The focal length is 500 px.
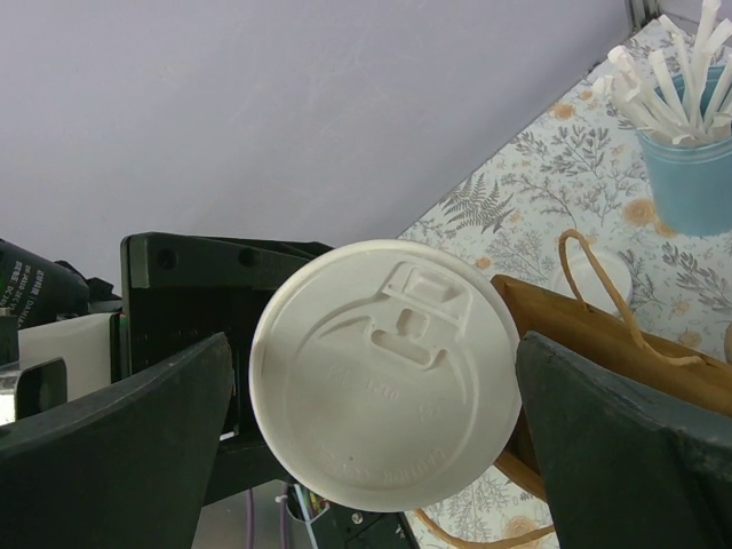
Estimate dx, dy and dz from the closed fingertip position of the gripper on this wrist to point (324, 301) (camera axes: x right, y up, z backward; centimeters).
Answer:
(-1.5, 1.2, -0.2)

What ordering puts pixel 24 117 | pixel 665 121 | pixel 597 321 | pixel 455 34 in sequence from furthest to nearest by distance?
pixel 455 34 → pixel 24 117 → pixel 665 121 → pixel 597 321

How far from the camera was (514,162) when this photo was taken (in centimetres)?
76.1

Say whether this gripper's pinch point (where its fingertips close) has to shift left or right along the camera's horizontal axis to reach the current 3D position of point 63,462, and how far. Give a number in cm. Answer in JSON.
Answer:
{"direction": "left", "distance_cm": 4.5}

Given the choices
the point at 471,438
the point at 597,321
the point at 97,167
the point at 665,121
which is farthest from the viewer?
the point at 97,167

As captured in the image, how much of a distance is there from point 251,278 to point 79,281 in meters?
0.110

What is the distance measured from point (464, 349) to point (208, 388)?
0.074m

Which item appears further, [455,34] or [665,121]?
[455,34]

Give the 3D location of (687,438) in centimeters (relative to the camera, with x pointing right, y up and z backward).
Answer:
(4.5, -2.3, -6.8)

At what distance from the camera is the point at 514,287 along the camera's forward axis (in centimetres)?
37.3

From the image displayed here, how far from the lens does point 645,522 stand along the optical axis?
7.6 centimetres

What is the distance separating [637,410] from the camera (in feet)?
0.273

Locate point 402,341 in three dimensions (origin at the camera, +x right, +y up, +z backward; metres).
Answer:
(0.011, -0.021, -0.152)

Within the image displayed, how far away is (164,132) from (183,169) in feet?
0.187

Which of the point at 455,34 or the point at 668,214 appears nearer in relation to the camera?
the point at 668,214

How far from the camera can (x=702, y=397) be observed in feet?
0.945

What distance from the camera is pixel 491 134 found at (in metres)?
0.824

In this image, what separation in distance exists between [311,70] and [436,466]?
60.0 centimetres

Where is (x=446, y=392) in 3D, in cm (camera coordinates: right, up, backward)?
(2.5, -3.6, -15.0)

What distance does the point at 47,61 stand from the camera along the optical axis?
0.536 metres

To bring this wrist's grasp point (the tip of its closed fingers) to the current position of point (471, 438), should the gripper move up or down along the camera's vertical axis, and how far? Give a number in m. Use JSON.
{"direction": "down", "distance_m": 0.030}

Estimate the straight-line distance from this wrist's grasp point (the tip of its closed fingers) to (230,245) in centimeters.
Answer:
8.7

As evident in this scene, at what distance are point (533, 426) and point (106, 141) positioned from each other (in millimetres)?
633

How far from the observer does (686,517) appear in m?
0.066

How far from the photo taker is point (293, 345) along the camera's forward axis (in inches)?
5.99

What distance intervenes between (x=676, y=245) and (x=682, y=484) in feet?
1.965

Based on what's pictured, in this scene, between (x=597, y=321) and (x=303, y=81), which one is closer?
(x=597, y=321)
